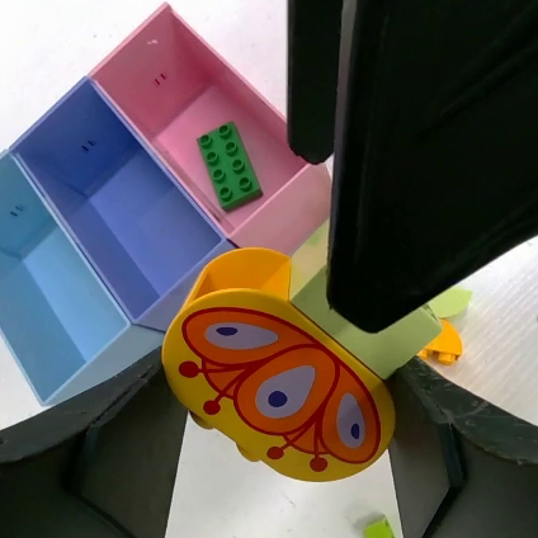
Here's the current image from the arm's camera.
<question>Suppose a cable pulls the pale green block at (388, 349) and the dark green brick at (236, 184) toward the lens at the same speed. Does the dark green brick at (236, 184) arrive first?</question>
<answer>no</answer>
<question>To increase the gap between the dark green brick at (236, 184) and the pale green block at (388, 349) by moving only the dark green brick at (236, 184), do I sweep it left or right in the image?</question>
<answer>left</answer>
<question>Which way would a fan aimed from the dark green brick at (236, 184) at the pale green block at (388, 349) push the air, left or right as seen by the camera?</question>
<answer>right</answer>
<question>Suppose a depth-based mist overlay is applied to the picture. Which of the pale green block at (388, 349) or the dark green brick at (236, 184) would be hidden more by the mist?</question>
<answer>the dark green brick</answer>
